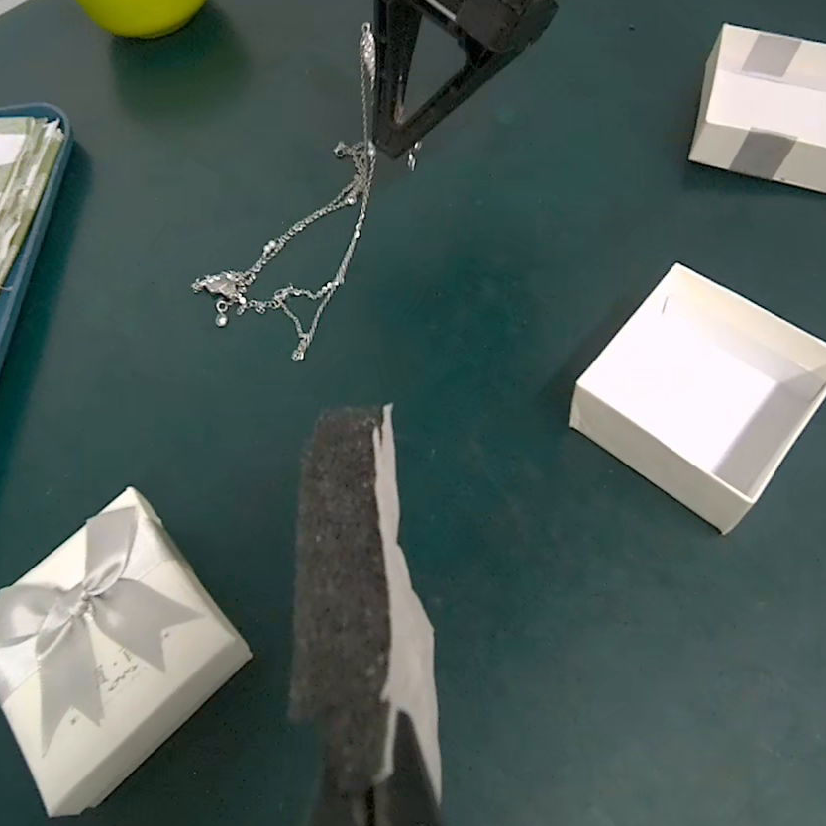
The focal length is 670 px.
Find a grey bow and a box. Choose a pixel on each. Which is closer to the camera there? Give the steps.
Grey bow: pixel (37, 629), depth ~ 22.9 cm
Box: pixel (704, 386), depth ~ 27.8 cm
Compare the depths: 22.9 < 27.8
Closer: grey bow
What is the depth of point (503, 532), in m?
0.264
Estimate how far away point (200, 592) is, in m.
0.234
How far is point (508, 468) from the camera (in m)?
0.277
